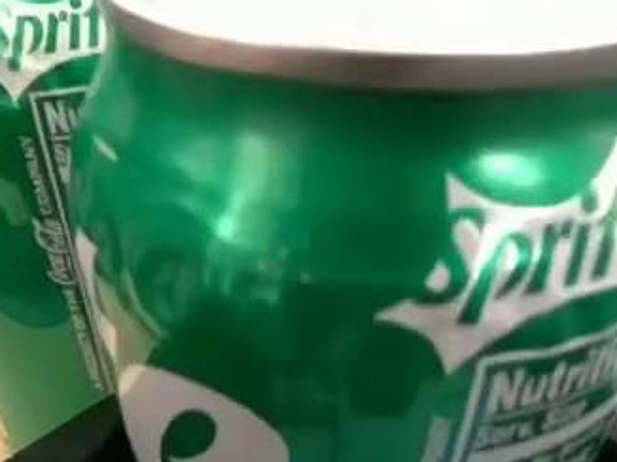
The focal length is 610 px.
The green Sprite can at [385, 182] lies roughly 62 millimetres from the fingertips.
